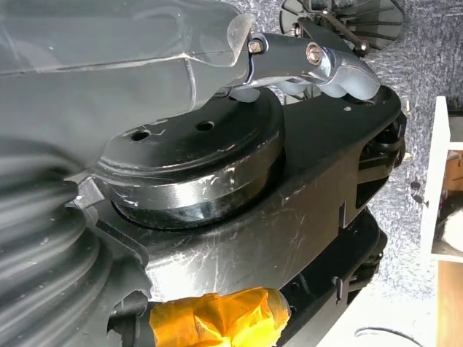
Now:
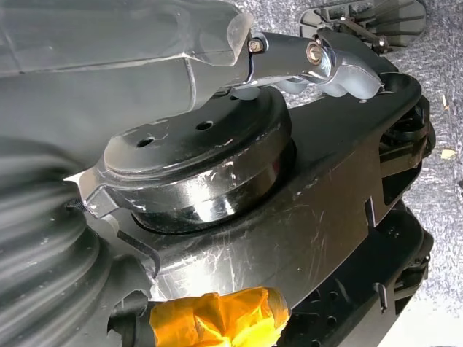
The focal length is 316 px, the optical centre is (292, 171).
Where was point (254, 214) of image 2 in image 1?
[245, 217]
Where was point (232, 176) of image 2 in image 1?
[231, 181]
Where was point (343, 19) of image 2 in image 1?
[325, 12]
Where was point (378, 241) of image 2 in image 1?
[338, 237]
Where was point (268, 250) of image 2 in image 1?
[252, 250]
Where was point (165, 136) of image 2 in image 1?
[162, 132]
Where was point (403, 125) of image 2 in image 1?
[381, 136]
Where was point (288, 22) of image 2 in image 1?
[268, 4]
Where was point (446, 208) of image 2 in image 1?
[395, 205]
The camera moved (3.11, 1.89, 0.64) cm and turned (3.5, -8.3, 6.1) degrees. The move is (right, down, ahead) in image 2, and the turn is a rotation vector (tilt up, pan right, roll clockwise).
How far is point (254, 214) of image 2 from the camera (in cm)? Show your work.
In image 1: (245, 217)
Lens distortion: small
With the camera's turn undone = (245, 217) rotated by (-3.5, 8.3, -6.1) degrees = (297, 239)
Shift in x = 297 - 254 = 43 px
Pixels from centre = 297 - 292 = 5 px
Depth = (focal length * move right - pixels from centre * move ahead) / shift = (316 * 3.11 - 5 * 0.64) / 43 = (982.76 - 3.2) / 43 = 979.56 / 43 = 22.8 cm
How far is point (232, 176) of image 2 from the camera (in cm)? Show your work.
In image 1: (231, 181)
Lens distortion: small
With the camera's turn undone = (231, 181) rotated by (-3.5, 8.3, -6.1) degrees = (280, 204)
Shift in x = 280 - 232 = 48 px
Pixels from centre = 280 - 292 = -12 px
Depth = (focal length * move right - pixels from centre * move ahead) / shift = (316 * 3.11 - (-12) * 0.64) / 48 = (982.76 - (-7.68)) / 48 = 990.44 / 48 = 20.6 cm
